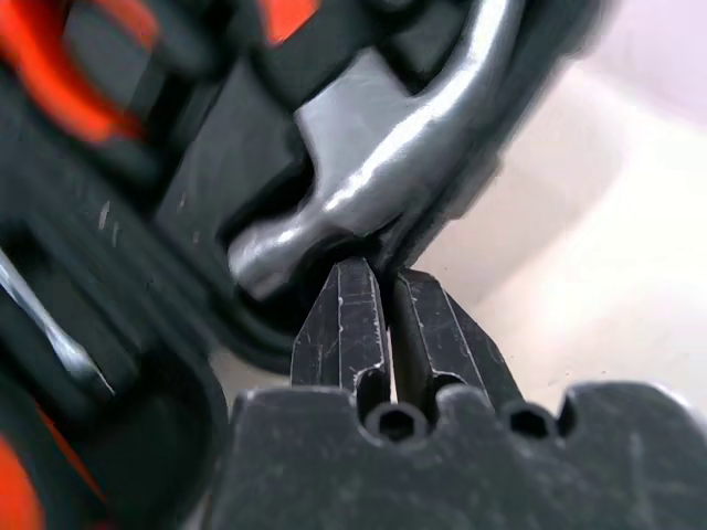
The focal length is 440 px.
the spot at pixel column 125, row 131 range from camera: 127 mm
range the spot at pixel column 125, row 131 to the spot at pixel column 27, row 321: 62 mm
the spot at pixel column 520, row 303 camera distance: 141 mm
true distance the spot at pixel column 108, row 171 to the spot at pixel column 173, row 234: 29 mm
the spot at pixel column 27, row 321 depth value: 124 mm
